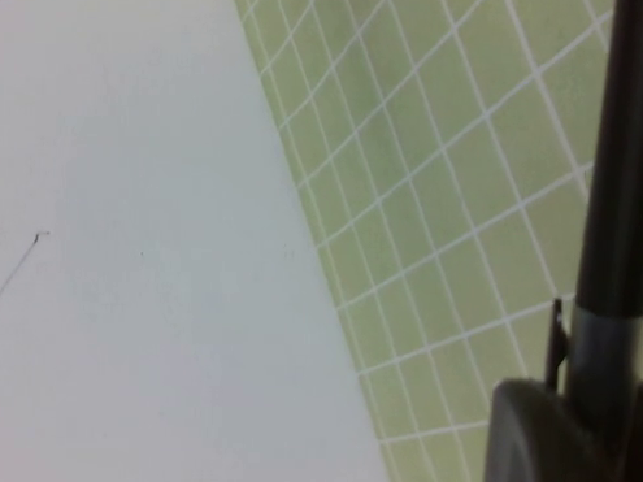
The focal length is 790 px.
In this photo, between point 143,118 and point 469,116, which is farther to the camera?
point 143,118

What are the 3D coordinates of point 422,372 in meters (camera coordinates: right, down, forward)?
(0.062, 0.080, 0.488)

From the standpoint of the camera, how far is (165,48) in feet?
2.07

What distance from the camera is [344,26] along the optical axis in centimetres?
49.8

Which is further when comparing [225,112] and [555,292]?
[225,112]

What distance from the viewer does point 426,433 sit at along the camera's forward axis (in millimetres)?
499

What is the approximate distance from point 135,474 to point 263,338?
0.13 m

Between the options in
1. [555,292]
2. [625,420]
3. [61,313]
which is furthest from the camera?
[61,313]

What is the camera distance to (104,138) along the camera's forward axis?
1.893 feet

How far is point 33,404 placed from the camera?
48.5cm

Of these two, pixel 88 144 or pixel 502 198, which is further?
pixel 88 144

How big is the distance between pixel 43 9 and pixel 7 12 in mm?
27

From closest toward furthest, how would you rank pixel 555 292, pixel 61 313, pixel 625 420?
pixel 625 420, pixel 555 292, pixel 61 313

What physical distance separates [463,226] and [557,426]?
336 mm

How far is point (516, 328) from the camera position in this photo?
40.3 centimetres

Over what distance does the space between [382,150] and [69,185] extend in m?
0.23

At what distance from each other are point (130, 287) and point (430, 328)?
210mm

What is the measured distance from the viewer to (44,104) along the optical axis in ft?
1.86

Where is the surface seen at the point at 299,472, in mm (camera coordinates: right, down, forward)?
(-15, 159, 543)

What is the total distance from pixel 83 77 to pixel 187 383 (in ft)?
0.80

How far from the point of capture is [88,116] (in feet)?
1.90

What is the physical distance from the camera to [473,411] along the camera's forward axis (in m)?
0.45

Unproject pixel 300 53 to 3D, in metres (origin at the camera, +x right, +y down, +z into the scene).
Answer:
(-0.015, -0.132, 0.555)
